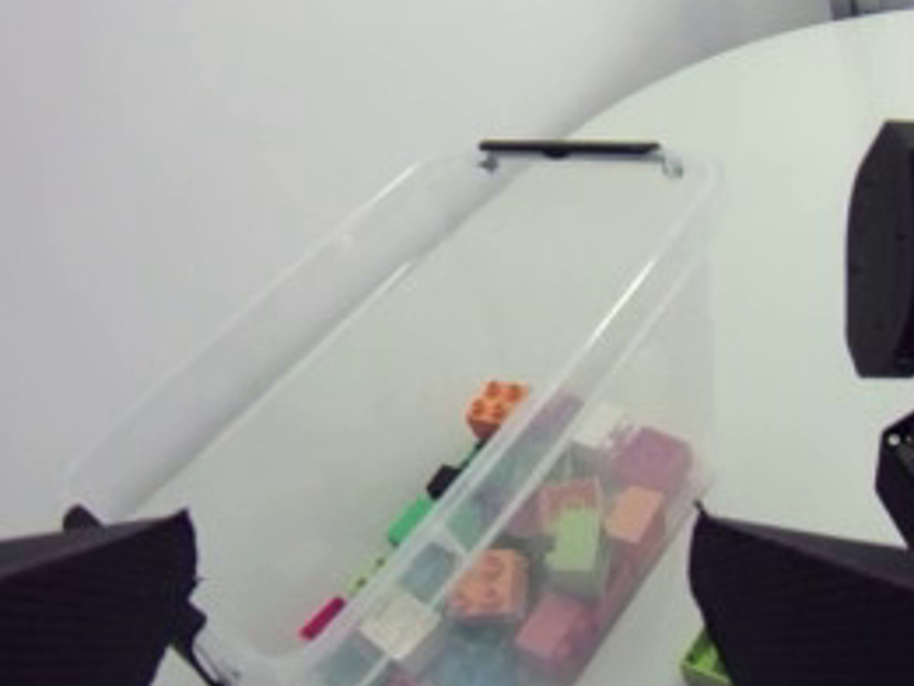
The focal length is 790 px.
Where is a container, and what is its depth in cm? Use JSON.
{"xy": [428, 551], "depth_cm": 21.7}
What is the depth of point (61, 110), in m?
0.506
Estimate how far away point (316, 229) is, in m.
0.674
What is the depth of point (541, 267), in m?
0.435
